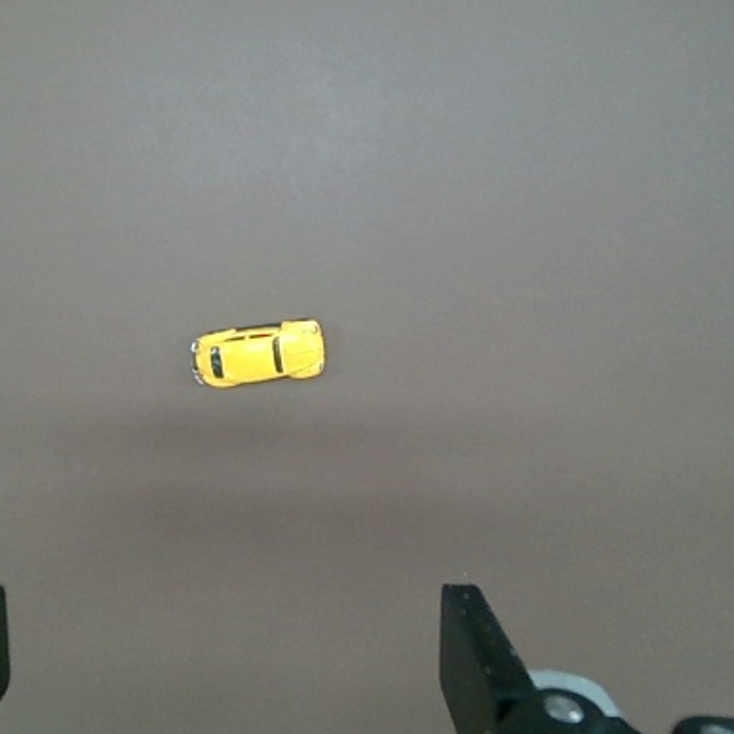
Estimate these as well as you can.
| fingertips to the yellow beetle car at pixel 238,356 along approach axis | 0.429 metres |
